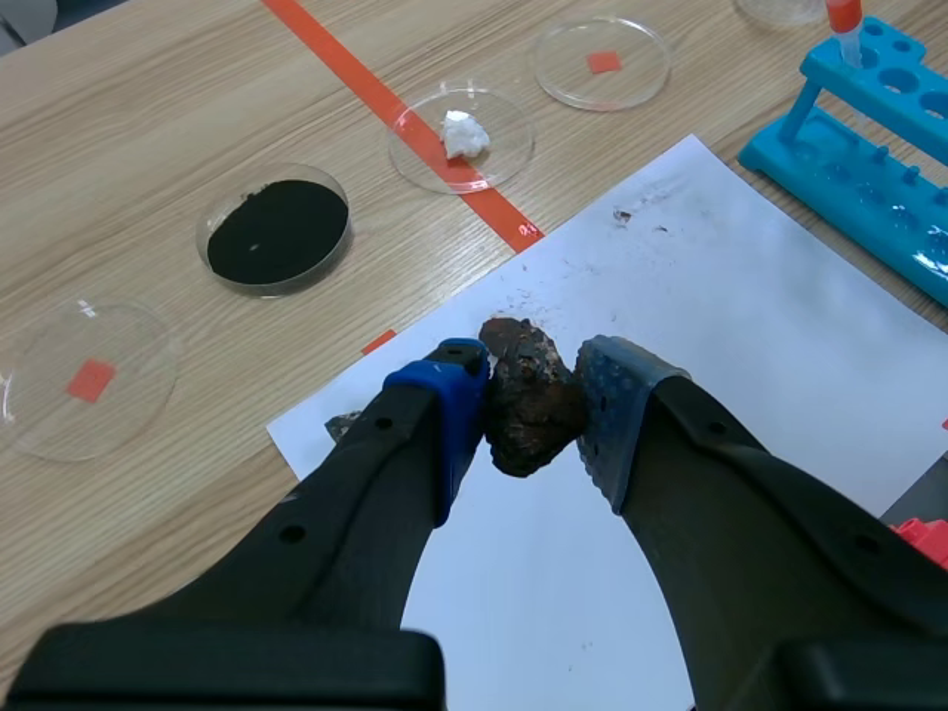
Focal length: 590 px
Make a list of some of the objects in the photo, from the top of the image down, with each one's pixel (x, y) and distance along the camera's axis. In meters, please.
clear petri dish: [605, 62], 0.391 m
red plastic object: [599, 62], 0.391 m
white cotton ball: [461, 135], 0.348 m
clear petri dish: [416, 154], 0.361 m
blue test tube rack: [885, 205], 0.311 m
clear petri dish: [277, 230], 0.337 m
black powder: [283, 230], 0.336 m
clear petri dish: [91, 376], 0.302 m
red plastic object: [94, 376], 0.302 m
white paper sheet: [535, 596], 0.245 m

